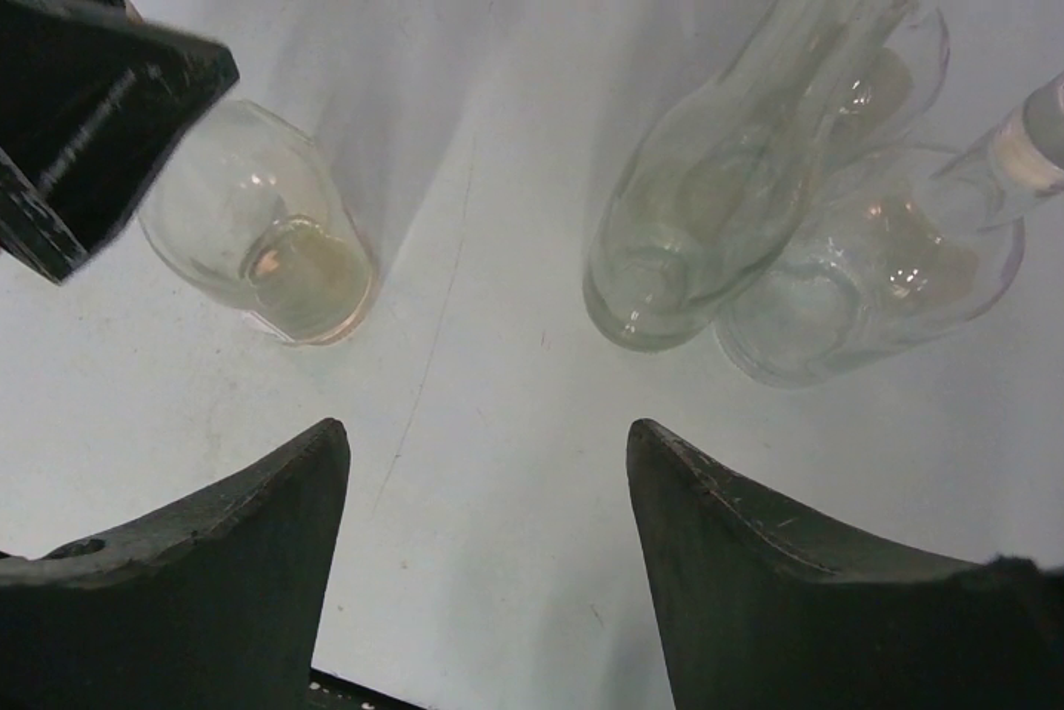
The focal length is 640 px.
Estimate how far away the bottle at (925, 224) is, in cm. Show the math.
Real size: about 7.6 cm
Endpoints: (894, 156), (971, 320)
Apparent size = sqrt((971 - 894)^2 + (320 - 156)^2) = 181 px
Depth = focal length * real size / apparent size = 640 * 7.6 / 181 = 26.9 cm
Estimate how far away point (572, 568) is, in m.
0.38
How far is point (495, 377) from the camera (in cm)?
40.7
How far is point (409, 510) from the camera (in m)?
0.39
